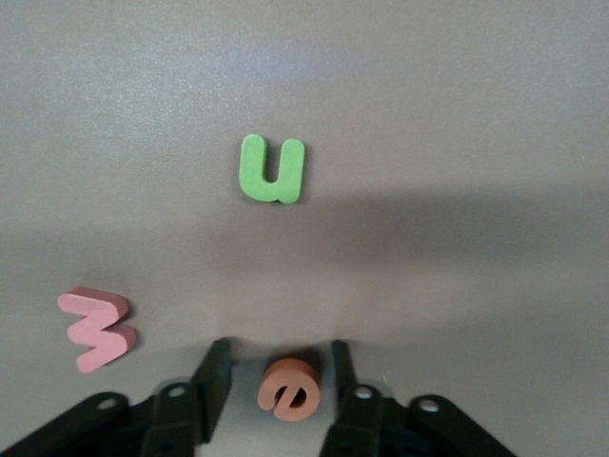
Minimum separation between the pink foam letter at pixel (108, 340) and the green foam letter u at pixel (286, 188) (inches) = 2.7
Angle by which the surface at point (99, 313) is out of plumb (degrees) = 87
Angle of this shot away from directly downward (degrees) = 11
